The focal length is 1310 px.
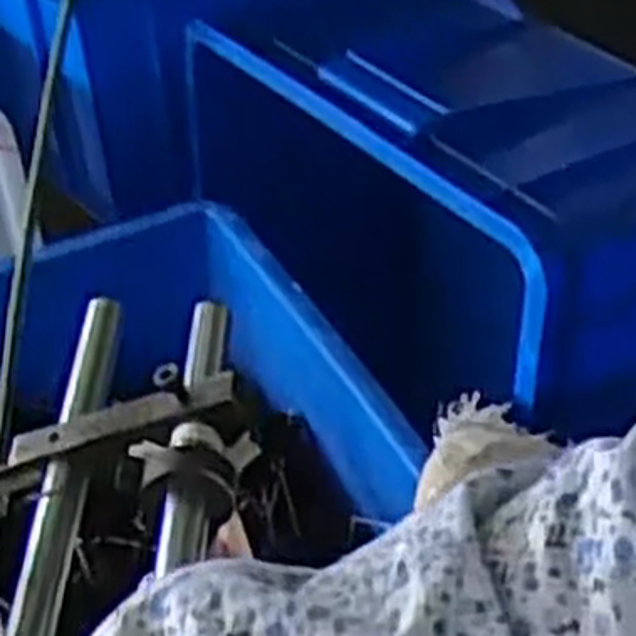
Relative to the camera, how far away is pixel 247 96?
1.023 m

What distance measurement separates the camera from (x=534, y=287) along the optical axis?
0.779 meters

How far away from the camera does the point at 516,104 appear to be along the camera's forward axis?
0.875 meters

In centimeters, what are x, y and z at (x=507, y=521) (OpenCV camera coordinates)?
(4.8, 5.1, 32.8)

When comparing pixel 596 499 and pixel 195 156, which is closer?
pixel 596 499

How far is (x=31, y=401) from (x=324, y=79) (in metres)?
0.304

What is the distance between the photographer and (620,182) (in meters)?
0.842

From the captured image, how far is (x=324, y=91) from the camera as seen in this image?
875mm

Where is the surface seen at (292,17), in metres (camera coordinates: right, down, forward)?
(-0.019, -0.229, 1.005)

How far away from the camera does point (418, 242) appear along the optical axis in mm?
1115

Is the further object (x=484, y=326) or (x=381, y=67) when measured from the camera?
(x=484, y=326)

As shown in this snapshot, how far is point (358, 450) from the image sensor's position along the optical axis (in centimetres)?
82.3

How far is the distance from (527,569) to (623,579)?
2.4cm

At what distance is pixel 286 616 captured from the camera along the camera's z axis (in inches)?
12.04

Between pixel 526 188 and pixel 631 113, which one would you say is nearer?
pixel 526 188

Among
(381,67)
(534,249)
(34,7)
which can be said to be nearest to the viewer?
(534,249)

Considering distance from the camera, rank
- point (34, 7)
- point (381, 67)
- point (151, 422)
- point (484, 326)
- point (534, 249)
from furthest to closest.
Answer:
point (484, 326) → point (34, 7) → point (381, 67) → point (534, 249) → point (151, 422)

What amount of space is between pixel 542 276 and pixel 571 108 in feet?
0.544

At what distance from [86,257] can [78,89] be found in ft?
0.534

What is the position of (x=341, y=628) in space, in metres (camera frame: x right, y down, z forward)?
(0.005, 0.072, 0.302)

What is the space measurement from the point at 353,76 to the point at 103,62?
22.6 cm

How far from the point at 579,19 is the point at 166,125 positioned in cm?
191.7

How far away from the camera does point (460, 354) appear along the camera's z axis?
1164 mm
